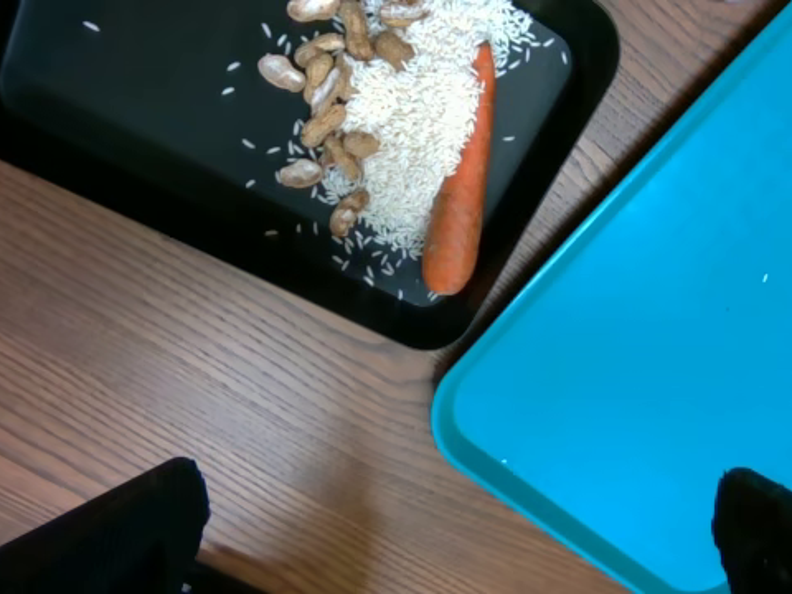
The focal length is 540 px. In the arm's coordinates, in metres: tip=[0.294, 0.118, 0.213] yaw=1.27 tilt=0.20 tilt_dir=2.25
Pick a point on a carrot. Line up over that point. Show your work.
Carrot: pixel (454, 230)
Spot straight below the gripper: (418, 252)
Offset right in the image ≈ 0.018 m
Offset up in the image ≈ 0.014 m
Image right, in the arm's axes = (cos(yaw), sin(yaw)) = (cos(1.27), sin(1.27)) = (0.296, 0.955)
Image up, in the arm's axes = (-sin(yaw), cos(yaw)) = (-0.955, 0.296)
Move = offset right × image right + offset up × image up = 0.018 × (0.296, 0.955) + 0.014 × (-0.955, 0.296) = (-0.008, 0.021) m
New position = tip + move = (0.294, 0.118) + (-0.008, 0.021) = (0.286, 0.139) m
Length of the move = √((-0.008)² + 0.021²) = 0.022 m
Lined up before moving (within 0.02 m)? 0.022 ≥ 0.02, so no
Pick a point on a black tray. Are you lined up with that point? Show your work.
Black tray: pixel (117, 88)
Spot straight below the gripper: (418, 252)
Offset right in the image ≈ -0.148 m
Offset up in the image ≈ 0.081 m
Image right, in the arm's axes = (cos(yaw), sin(yaw)) = (cos(1.27), sin(1.27)) = (0.296, 0.955)
Image up, in the arm's axes = (-sin(yaw), cos(yaw)) = (-0.955, 0.296)
Move = offset right × image right + offset up × image up = -0.148 × (0.296, 0.955) + 0.081 × (-0.955, 0.296) = (-0.121, -0.117) m
New position = tip + move = (0.294, 0.118) + (-0.121, -0.117) = (0.173, 0.001) m
Length of the move = √((-0.121)² + (-0.117)²) = 0.168 m
Lined up (within 0.02 m)? 0.168 ≥ 0.02, so no
